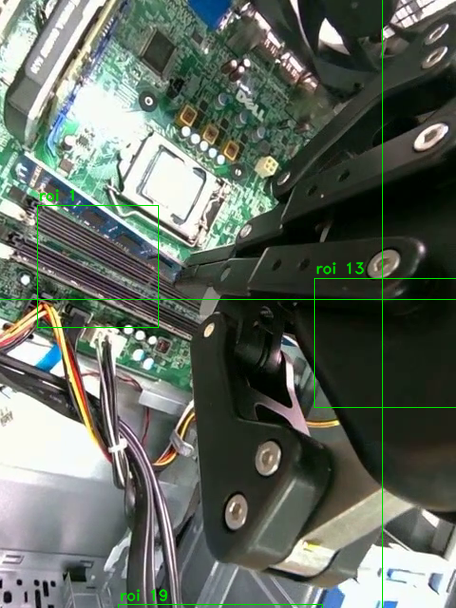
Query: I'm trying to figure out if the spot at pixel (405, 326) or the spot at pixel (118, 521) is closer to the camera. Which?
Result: The spot at pixel (405, 326)
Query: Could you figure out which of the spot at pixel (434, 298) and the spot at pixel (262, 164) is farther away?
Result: The spot at pixel (262, 164)
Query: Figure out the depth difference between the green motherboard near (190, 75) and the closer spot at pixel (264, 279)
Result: 14.6 centimetres
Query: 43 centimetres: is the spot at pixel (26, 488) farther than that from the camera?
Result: No
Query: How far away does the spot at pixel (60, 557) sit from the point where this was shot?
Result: 25.9 centimetres
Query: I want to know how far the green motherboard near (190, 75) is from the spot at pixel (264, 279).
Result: 20.6 centimetres
